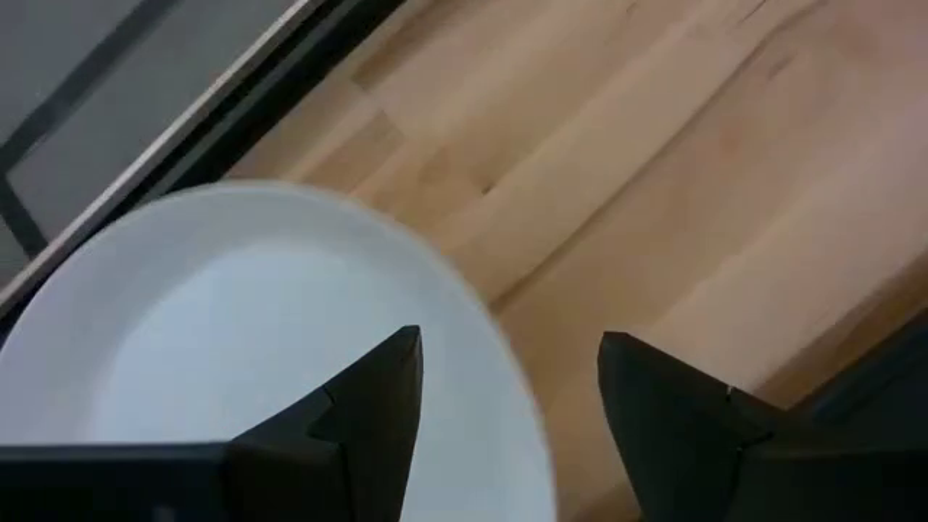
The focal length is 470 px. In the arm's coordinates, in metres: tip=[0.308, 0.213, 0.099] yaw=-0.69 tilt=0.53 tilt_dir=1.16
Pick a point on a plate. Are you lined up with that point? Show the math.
Plate: pixel (261, 361)
Where the gripper would land: (529, 345)
Gap right in the picture ≈ -0.134 m
Gap up in the picture ≈ -0.008 m
Picture right, in the arm's axes = (cos(yaw), sin(yaw)) = (cos(-0.69), sin(-0.69)) = (0.771, -0.637)
Picture up, in the arm's axes = (-sin(yaw), cos(yaw)) = (0.637, 0.771)
Move = gap right × picture right + gap up × picture up = -0.134 × (0.771, -0.637) + (-0.008) × (0.637, 0.771) = (-0.108, 0.079) m
New position = tip + move = (0.308, 0.213) + (-0.108, 0.079) = (0.200, 0.292) m
Length of the move = √((-0.108)² + 0.079²) = 0.134 m
Lined up (within 0.02 m)? 0.134 ≥ 0.02, so no
